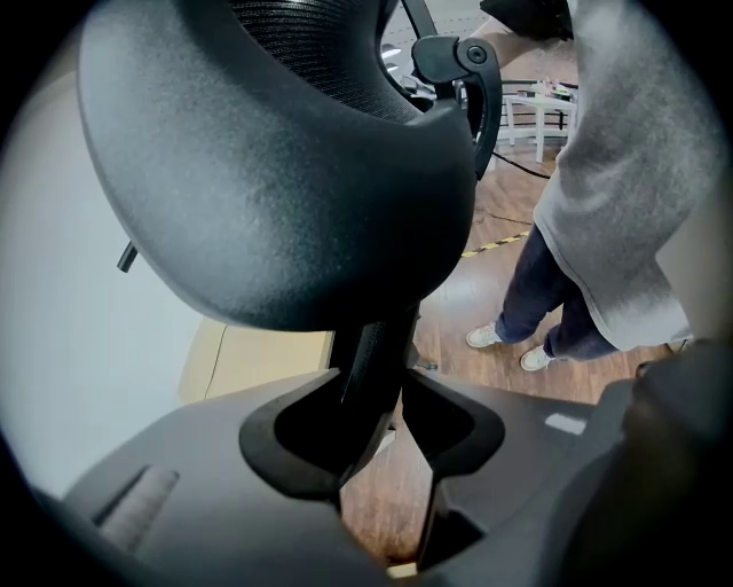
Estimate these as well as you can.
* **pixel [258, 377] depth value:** 14.5 in
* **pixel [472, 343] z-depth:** 32.3 in
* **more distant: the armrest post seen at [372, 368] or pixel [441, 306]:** pixel [441, 306]
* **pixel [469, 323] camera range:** 35.5 in
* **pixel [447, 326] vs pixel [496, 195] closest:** pixel [447, 326]
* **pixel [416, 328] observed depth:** 40.4 in
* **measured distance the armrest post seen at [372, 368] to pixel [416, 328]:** 39.3 in
